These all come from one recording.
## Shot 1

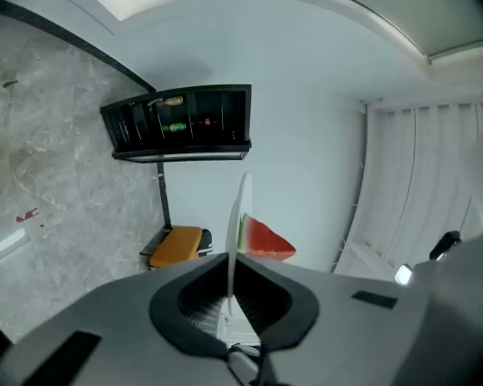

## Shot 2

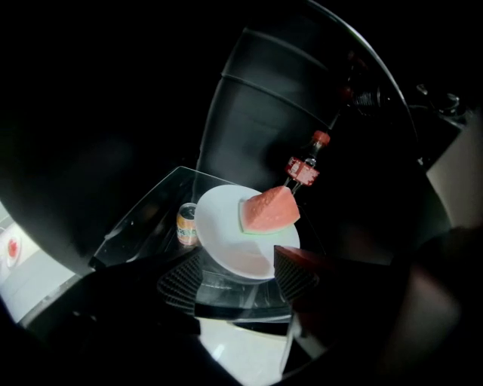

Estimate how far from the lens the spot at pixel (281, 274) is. 0.07 metres
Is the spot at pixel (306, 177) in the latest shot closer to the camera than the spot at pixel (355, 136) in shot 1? Yes
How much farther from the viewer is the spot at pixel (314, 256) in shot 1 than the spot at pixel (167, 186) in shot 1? 0.32 metres
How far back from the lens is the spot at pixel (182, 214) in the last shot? 0.23 metres
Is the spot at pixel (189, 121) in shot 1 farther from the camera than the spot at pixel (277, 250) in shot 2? Yes
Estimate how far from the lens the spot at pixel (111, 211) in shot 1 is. 0.80 metres
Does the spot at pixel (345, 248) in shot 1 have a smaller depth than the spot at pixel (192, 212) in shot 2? No
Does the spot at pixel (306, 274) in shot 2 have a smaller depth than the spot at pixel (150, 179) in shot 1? Yes
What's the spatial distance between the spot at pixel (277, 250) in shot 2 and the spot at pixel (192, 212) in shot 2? 0.21 metres
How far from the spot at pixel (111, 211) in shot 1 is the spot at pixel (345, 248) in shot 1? 2.88 metres
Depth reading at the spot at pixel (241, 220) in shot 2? 0.13 metres
